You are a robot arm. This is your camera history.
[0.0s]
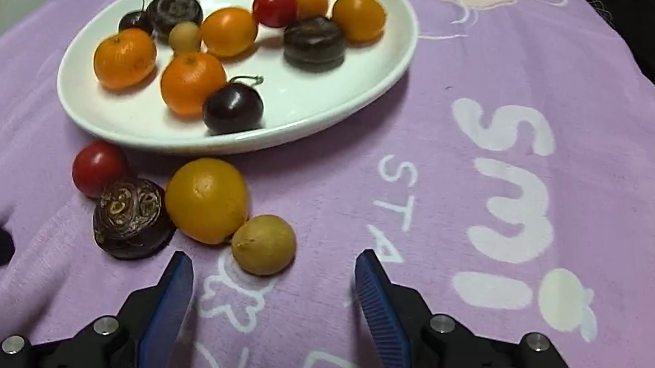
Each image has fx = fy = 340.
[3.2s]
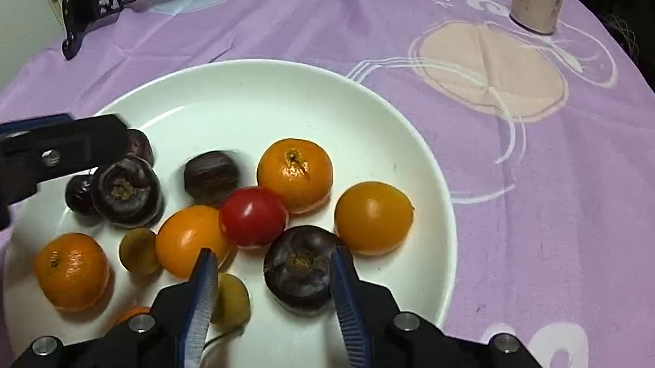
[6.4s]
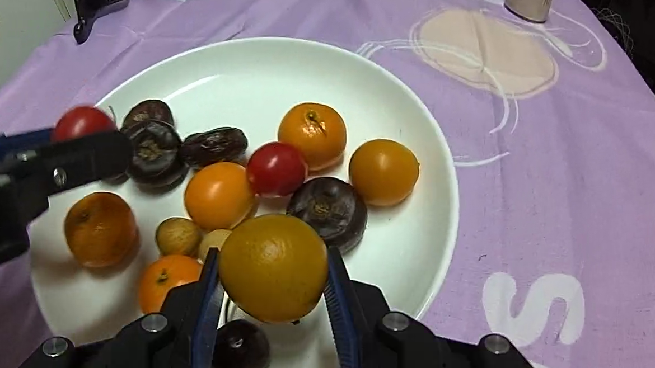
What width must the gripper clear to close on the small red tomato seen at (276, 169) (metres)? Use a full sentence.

For the small red tomato seen at (276, 169), the width is 0.030 m.

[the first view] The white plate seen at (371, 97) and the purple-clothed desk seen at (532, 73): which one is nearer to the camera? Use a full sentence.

Of the purple-clothed desk seen at (532, 73) and the white plate seen at (371, 97), the one nearer the lens is the white plate.

